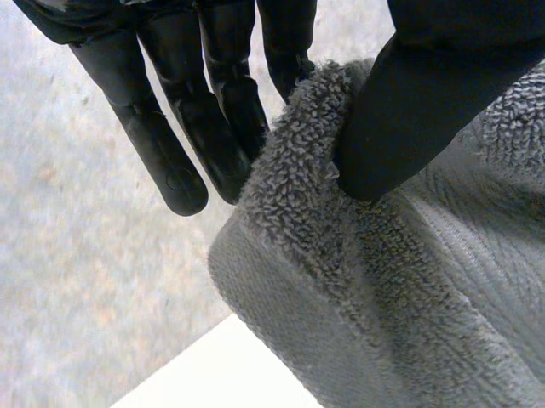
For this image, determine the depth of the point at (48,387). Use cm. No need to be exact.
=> 56
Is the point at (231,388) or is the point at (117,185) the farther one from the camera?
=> point at (117,185)
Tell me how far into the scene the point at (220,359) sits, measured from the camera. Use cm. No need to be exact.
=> 54
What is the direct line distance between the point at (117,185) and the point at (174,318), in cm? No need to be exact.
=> 27
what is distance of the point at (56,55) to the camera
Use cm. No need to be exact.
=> 57
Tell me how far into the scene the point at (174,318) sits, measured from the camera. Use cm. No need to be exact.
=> 64
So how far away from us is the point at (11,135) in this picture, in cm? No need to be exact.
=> 55
